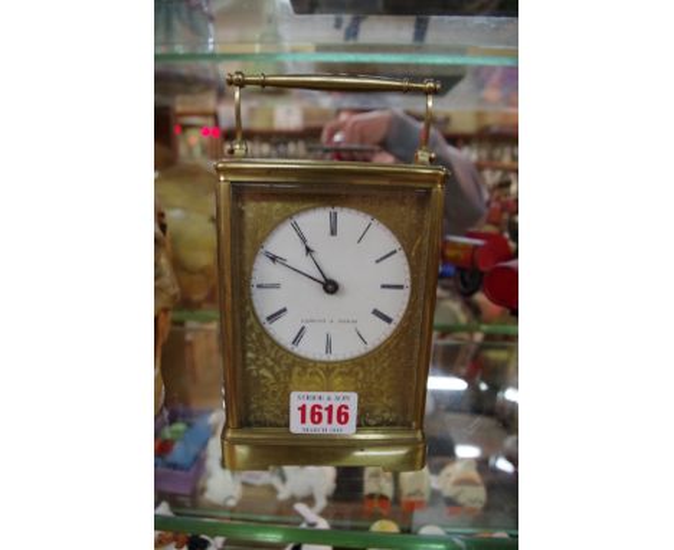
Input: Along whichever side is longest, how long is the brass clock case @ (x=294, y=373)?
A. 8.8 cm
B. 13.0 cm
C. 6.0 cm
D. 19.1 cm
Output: B
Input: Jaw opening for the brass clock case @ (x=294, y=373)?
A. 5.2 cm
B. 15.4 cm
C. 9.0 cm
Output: C
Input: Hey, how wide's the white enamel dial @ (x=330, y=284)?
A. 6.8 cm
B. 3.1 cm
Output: A
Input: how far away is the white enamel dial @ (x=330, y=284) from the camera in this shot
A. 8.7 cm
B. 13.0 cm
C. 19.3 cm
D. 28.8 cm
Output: D
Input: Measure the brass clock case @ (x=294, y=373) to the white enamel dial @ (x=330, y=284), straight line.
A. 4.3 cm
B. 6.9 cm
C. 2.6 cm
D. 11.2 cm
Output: A
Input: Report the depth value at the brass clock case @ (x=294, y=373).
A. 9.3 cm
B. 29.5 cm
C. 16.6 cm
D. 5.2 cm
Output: B
